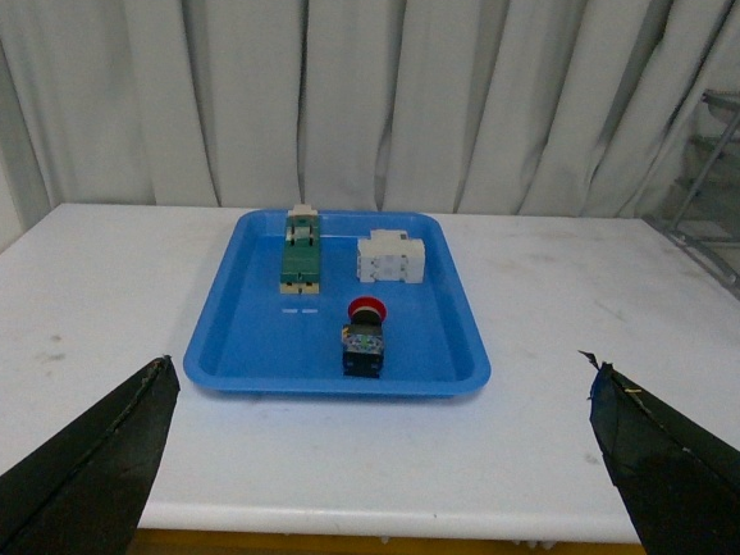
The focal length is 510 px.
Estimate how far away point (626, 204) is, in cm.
73.9
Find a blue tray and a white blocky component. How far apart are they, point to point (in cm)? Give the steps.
Blue tray: pixel (260, 340), depth ≈ 50.6 cm
White blocky component: pixel (391, 256), depth ≈ 57.9 cm
Offset in the image plane ≈ 16.0 cm
Depth offset = 57.9 - 50.6 = 7.3 cm
Distance = √(offset in the image plane² + depth offset²) = √(16.0² + 7.3²) = 17.6 cm
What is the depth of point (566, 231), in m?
0.716
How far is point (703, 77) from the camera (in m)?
0.626
